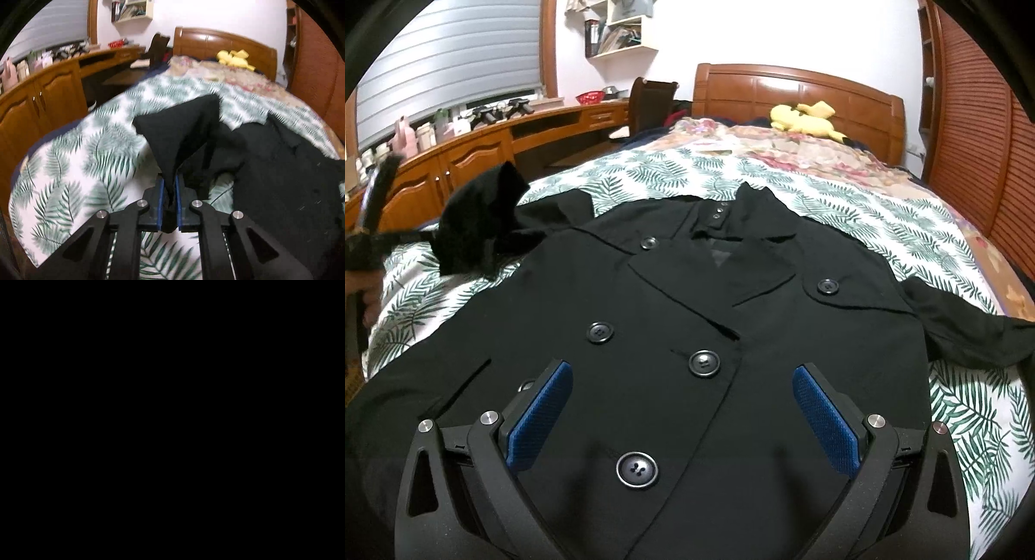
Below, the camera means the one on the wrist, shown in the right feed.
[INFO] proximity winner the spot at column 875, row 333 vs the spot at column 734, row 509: spot at column 734, row 509
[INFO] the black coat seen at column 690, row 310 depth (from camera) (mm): 235
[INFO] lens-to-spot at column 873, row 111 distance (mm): 1064
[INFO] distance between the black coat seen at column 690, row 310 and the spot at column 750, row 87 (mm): 1792
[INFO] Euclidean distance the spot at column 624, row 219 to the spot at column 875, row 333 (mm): 333
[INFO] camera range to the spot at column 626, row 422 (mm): 147
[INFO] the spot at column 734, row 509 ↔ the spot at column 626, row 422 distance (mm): 85
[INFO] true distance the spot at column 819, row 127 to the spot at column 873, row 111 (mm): 486
